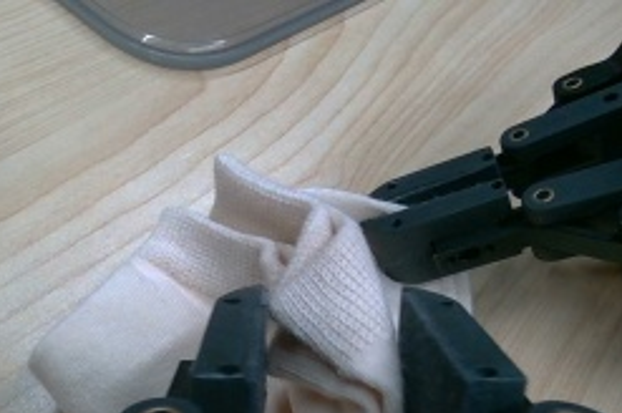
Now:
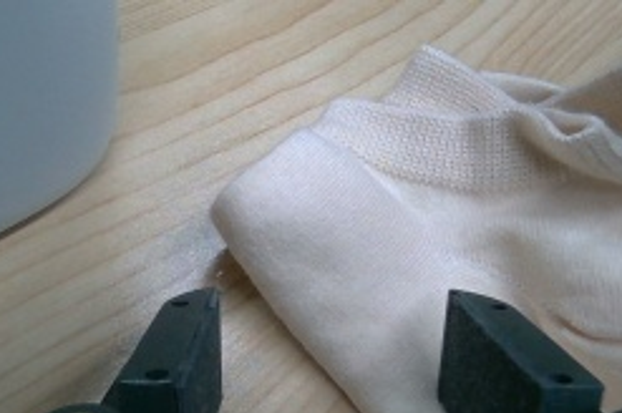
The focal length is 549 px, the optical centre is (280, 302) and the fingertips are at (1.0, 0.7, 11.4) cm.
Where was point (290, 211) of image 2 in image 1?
[105, 359]
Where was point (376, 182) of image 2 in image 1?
[195, 311]
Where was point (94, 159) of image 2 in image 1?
out of view
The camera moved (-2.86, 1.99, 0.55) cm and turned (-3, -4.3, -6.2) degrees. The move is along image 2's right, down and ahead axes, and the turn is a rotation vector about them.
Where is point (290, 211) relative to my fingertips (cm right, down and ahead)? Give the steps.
Same point in image 1: (105, 359)
Lens distortion: small
With the camera's turn undone = (105, 359) rotated by (3, 4.3, 6.2) degrees = (146, 313)
Disparity in x = 146 - 290 = -144 px
Pixels from centre = 146 - 280 = -134 px
Depth = (focal length * move right - pixels from centre * move ahead) / disparity = (549 * (-2.86) - (-134) * 0.55) / (-144) = (-1570.14 - (-73.7)) / (-144) = -1496.44 / (-144) = 10.4 cm
Right of the camera = (x - centre x) * depth / focal length = (290 - 280) * 10.4 / 549 = 0.2 cm
Down from the camera = (y - centre y) * depth / focal length = (211 - 302) * 10.4 / 549 = -1.7 cm
Offset = (right, down, depth) - fingertips = (0.2, -1.7, 10.4) - (1.0, 0.7, 11.4) = (-0.8, -2.4, -1.0) cm
Between the fingers? no
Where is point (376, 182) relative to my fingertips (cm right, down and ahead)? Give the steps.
Same point in image 1: (195, 311)
Lens distortion: small
With the camera's turn undone = (195, 311) rotated by (3, 4.3, 6.2) degrees = (238, 275)
Disparity in x = 238 - 376 = -138 px
Pixels from centre = 238 - 280 = -42 px
Depth = (focal length * move right - pixels from centre * move ahead) / disparity = (549 * (-2.86) - (-42) * 0.55) / (-138) = (-1570.14 - (-23.1)) / (-138) = -1547.04 / (-138) = 11.2 cm
Right of the camera = (x - centre x) * depth / focal length = (376 - 280) * 11.2 / 549 = 2.0 cm
Down from the camera = (y - centre y) * depth / focal length = (182 - 302) * 11.2 / 549 = -2.4 cm
Offset = (right, down, depth) - fingertips = (2.0, -2.4, 11.2) - (1.0, 0.7, 11.4) = (1.0, -3.1, -0.2) cm
Between the fingers? no
